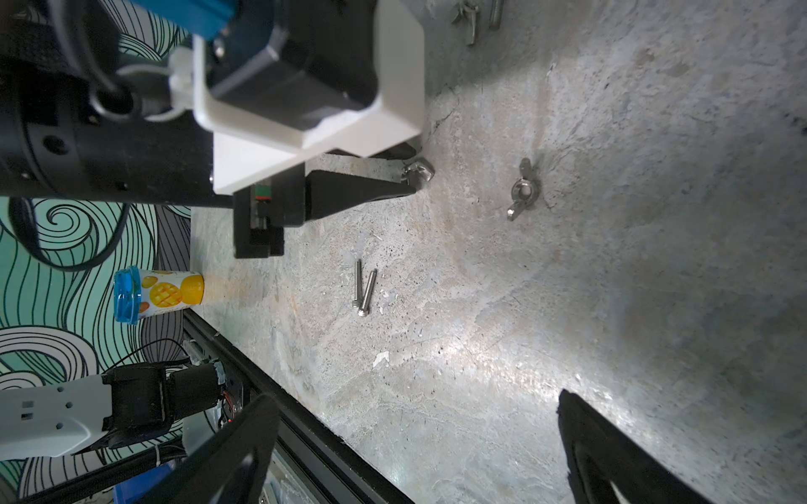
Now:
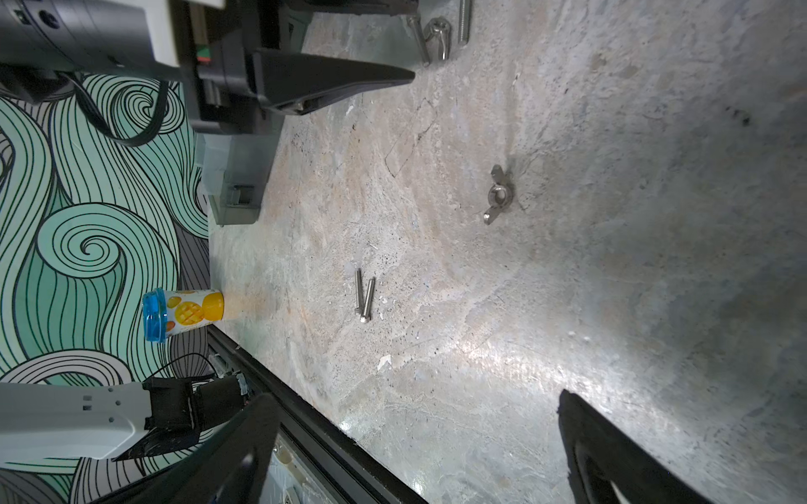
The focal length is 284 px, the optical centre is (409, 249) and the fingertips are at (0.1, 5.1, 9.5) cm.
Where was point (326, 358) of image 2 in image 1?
[316, 350]
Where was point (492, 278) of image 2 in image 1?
[509, 278]
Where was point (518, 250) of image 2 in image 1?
[540, 251]
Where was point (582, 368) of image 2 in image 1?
[603, 378]
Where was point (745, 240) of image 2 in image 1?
[795, 254]
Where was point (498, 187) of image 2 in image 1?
[524, 182]
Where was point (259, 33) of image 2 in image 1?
out of view
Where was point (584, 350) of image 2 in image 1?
[607, 359]
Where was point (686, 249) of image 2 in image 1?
[728, 259]
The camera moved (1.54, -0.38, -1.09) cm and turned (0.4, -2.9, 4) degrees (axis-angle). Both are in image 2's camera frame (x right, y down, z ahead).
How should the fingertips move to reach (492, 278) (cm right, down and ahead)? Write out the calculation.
In image 1: (509, 278)
Lens distortion: small
Without the rotation = (509, 278) rotated by (-0.4, 2.9, -4) degrees = (527, 273)
Shift in x = 527 - 492 = 35 px
Pixels from centre = 527 - 409 = 118 px
Depth = (focal length * move right - pixels from centre * move ahead) / shift = (284 * 1.54 - 118 * (-1.09)) / 35 = (437.36 - (-128.62)) / 35 = 565.98 / 35 = 16.2 cm
Right of the camera = (x - centre x) * depth / focal length = (492 - 409) * 16.2 / 284 = 4.7 cm
Down from the camera = (y - centre y) * depth / focal length = (278 - 249) * 16.2 / 284 = 1.7 cm
Offset = (right, down, depth) - fingertips = (4.7, 1.7, 16.2) - (0.1, 5.1, 9.5) = (4.6, -3.4, 6.7) cm
Between the fingers? no
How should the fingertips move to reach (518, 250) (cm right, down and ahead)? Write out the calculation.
In image 1: (540, 251)
Lens distortion: small
Without the rotation = (540, 251) rotated by (-0.4, 2.9, -4) degrees = (558, 243)
Shift in x = 558 - 518 = 40 px
Pixels from centre = 558 - 409 = 149 px
Depth = (focal length * move right - pixels from centre * move ahead) / shift = (284 * 1.54 - 149 * (-1.09)) / 40 = (437.36 - (-162.41)) / 40 = 599.77 / 40 = 15.0 cm
Right of the camera = (x - centre x) * depth / focal length = (518 - 409) * 15.0 / 284 = 5.8 cm
Down from the camera = (y - centre y) * depth / focal length = (250 - 249) * 15.0 / 284 = 0.1 cm
Offset = (right, down, depth) - fingertips = (5.8, 0.1, 15.0) - (0.1, 5.1, 9.5) = (5.7, -5.0, 5.5) cm
Between the fingers? no
